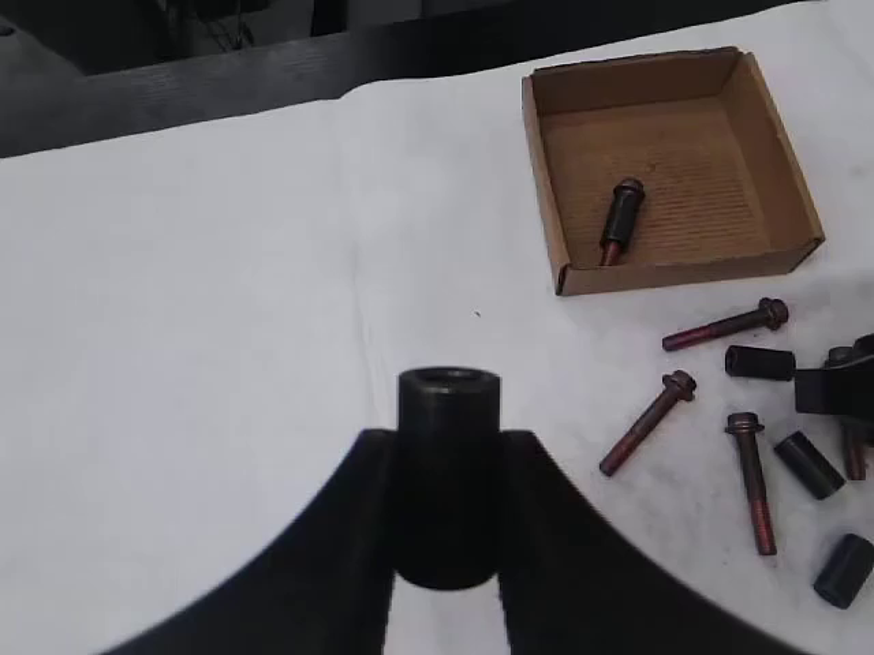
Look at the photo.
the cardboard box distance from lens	16.2 in
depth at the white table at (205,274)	17.5 in
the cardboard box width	6.3 in
